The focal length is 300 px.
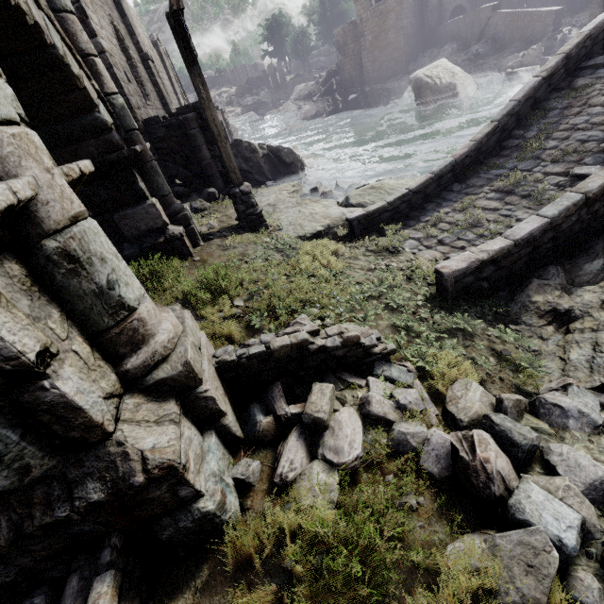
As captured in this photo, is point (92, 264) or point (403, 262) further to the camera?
point (403, 262)

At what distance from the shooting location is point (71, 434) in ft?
6.36

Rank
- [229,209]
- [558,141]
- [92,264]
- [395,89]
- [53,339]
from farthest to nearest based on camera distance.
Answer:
[395,89] → [229,209] → [558,141] → [92,264] → [53,339]

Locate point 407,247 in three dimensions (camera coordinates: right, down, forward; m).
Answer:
(2.60, -1.34, 7.45)

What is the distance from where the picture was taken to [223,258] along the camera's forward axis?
22.7ft

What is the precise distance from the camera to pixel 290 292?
554cm

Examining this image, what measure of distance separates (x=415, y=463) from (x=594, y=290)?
14.3ft

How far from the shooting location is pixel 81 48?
5.49 meters

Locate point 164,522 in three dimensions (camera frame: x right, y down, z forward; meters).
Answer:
(-1.03, 1.66, 2.27)

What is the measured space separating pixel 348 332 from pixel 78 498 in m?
2.80

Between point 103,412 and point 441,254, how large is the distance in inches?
266

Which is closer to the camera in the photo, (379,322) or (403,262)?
(379,322)

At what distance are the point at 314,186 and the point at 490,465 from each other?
12.6 metres

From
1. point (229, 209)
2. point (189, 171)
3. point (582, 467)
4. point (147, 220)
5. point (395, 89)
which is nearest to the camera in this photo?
point (582, 467)

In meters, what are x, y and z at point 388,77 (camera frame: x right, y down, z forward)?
(10.61, -27.53, 37.09)

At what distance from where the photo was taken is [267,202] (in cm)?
1227

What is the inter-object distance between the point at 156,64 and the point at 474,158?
76.1ft

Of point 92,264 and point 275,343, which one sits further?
point 275,343

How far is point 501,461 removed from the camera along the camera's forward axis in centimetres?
258

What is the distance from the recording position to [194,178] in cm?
1116

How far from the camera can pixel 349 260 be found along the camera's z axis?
23.1 ft

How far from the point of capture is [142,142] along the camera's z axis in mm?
6527

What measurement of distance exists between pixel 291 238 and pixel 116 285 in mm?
6057
